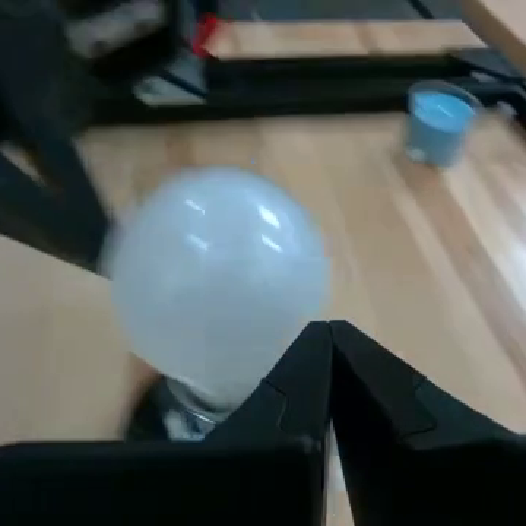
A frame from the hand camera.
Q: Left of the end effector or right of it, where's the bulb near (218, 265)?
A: Left, as far as I can tell.
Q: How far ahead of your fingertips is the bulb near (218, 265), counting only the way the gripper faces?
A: Approximately 12 millimeters.
